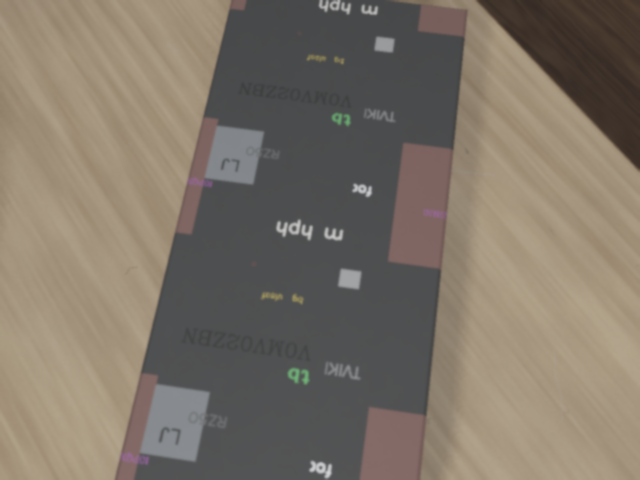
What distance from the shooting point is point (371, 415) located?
180 mm

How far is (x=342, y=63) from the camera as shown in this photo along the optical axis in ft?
0.710

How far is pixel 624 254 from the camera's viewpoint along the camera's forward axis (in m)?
0.298

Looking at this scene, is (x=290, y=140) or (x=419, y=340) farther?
(x=290, y=140)

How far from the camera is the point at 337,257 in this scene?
7.66 inches

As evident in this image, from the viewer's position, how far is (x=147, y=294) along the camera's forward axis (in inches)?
11.52

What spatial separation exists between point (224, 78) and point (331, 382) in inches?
3.25

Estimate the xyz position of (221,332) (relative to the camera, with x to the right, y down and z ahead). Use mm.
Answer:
(-22, 20, 188)

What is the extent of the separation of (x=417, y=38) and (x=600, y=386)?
13.4 cm

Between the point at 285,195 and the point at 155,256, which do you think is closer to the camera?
the point at 285,195

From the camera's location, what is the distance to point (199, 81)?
328mm

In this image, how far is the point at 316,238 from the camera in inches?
7.74

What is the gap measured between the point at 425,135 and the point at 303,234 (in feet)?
0.130

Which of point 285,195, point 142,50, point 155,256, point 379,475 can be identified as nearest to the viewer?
point 379,475

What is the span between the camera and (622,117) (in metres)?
0.814

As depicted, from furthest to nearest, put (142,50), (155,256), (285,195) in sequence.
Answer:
(142,50) > (155,256) > (285,195)

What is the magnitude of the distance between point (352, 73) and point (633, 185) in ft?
0.468

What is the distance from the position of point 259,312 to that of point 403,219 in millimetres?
40

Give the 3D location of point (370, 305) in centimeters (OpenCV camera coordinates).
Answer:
(1.1, 1.5, 19.0)

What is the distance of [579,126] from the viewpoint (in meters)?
0.319

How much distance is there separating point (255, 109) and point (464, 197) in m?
0.119

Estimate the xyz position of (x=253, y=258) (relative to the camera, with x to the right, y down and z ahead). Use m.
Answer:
(-0.015, 0.004, 0.195)
